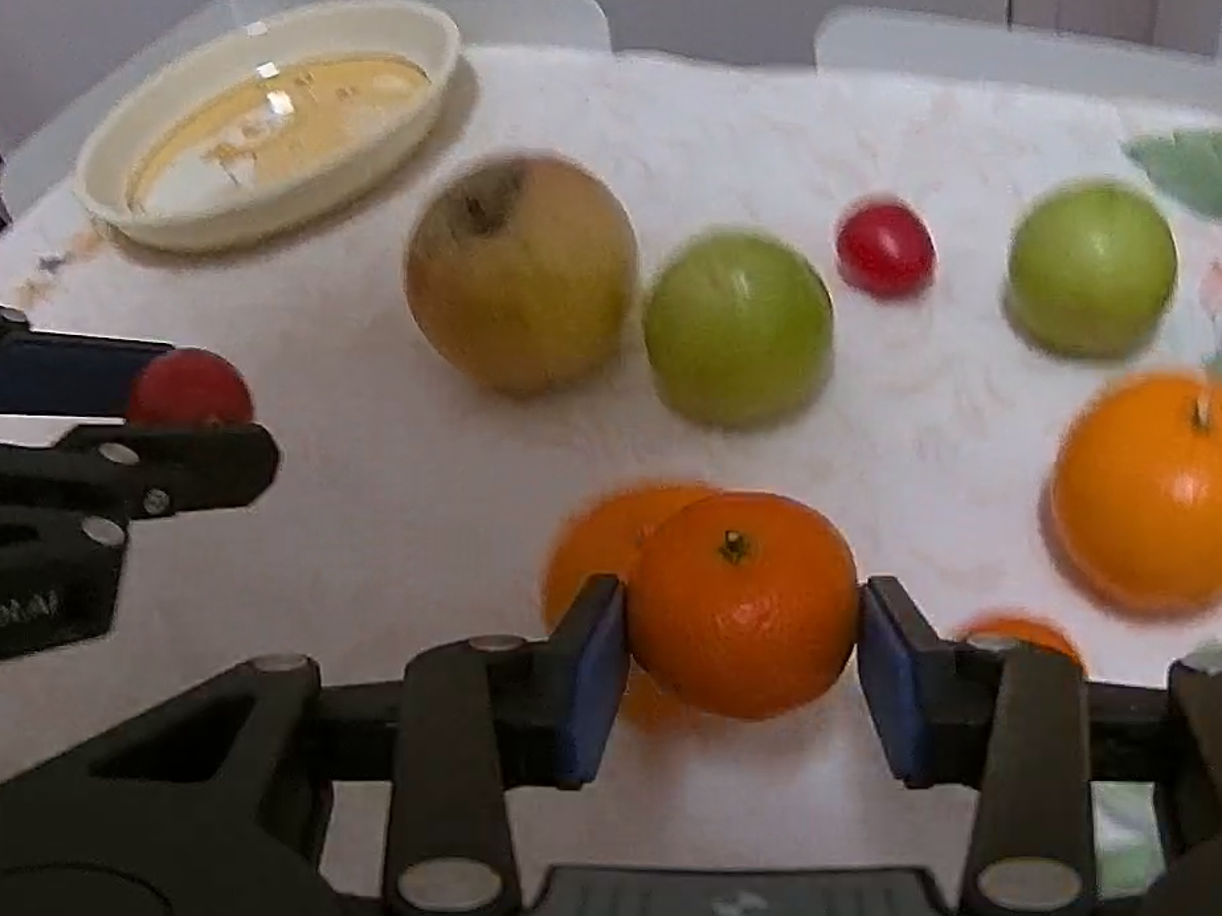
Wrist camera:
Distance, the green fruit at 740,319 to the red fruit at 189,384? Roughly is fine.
14 centimeters.
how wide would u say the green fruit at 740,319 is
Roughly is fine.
5 centimeters.
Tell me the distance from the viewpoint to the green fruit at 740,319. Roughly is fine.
26 centimeters.
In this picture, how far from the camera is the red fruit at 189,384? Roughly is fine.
18 centimeters.
